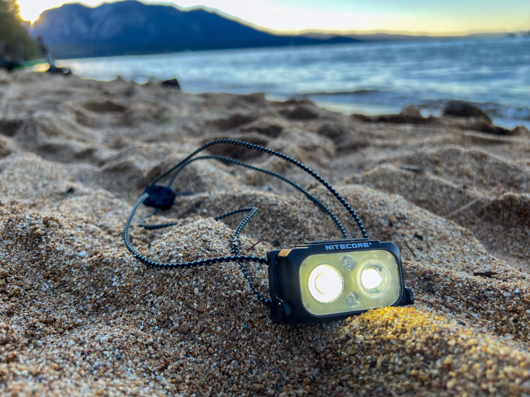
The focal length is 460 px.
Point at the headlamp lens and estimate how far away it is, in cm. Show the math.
Pixel: (348, 281)
Edge pixels: (300, 286), (398, 276)
Span in the image = sqrt((398 - 300)**2 + (286 - 276)**2) = 99 px
Physical span ~ 4.6 cm
Depth = focal length * physical span / span in the image = 460 * 4.6 / 99 = 21.4 cm
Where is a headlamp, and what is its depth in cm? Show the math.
Pixel: (299, 266)
Edge pixels: (145, 191), (412, 301)
Span in the image = sqrt((412 - 145)**2 + (301 - 191)**2) = 289 px
Physical span ~ 13.4 cm
Depth = focal length * physical span / span in the image = 460 * 13.4 / 289 = 21.3 cm
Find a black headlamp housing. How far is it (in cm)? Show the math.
Pixel: (292, 280)
Edge pixels: (269, 287), (400, 265)
Span in the image = sqrt((400 - 269)**2 + (287 - 265)**2) = 133 px
Physical span ~ 6.0 cm
Depth = focal length * physical span / span in the image = 460 * 6.0 / 133 = 20.8 cm
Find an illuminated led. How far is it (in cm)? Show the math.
Pixel: (325, 283)
Edge pixels: (322, 264), (329, 302)
Span in the image = sqrt((329 - 322)**2 + (302 - 264)**2) = 39 px
Physical span ~ 1.7 cm
Depth = focal length * physical span / span in the image = 460 * 1.7 / 39 = 20.1 cm
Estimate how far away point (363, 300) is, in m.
0.21
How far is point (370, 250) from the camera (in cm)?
21.7
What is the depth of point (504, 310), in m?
0.23
